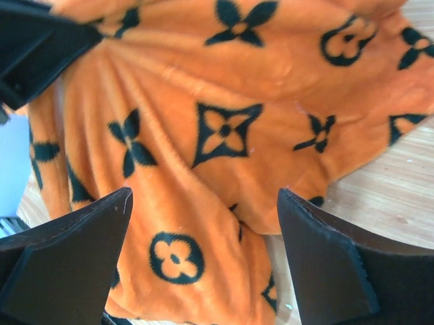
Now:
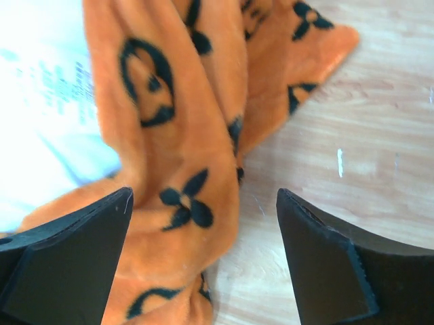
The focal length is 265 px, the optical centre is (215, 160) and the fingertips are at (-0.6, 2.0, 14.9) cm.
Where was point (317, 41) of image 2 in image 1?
[427, 70]
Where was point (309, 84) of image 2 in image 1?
[415, 115]
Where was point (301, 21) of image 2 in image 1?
[409, 48]
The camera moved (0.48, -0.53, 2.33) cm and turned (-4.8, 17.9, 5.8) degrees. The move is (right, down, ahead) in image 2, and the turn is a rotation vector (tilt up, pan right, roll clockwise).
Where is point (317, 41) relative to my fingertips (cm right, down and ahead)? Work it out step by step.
Match in image 1: (427, 70)
Lens distortion: small
Corrected for the turn = (427, 70) rotated by (4.8, -17.9, -5.8) degrees = (311, 47)
Disparity in x = 311 - 317 = -6 px, too small to triangulate
Depth by eye: about 26.2 cm
Right of the camera: about 10.3 cm
Down from the camera: about -12.0 cm
Offset = (right, down, depth) - fingertips = (10.3, -12.0, 26.2) - (-0.6, 2.0, 14.9) = (10.9, -14.0, 11.3) cm
Between the fingers? no
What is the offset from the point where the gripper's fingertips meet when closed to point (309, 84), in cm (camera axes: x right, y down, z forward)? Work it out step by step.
Match in image 1: (415, 115)
Lens distortion: small
Corrected for the turn = (415, 115) rotated by (4.8, -17.9, -5.8) degrees = (304, 87)
Disparity in x = 304 - 309 = -5 px, too small to triangulate
Depth by eye: about 26.1 cm
Right of the camera: about 9.4 cm
Down from the camera: about -7.6 cm
Offset = (right, down, depth) - fingertips = (9.4, -7.6, 26.1) - (-0.6, 2.0, 14.9) = (10.0, -9.6, 11.2) cm
Between the fingers? no
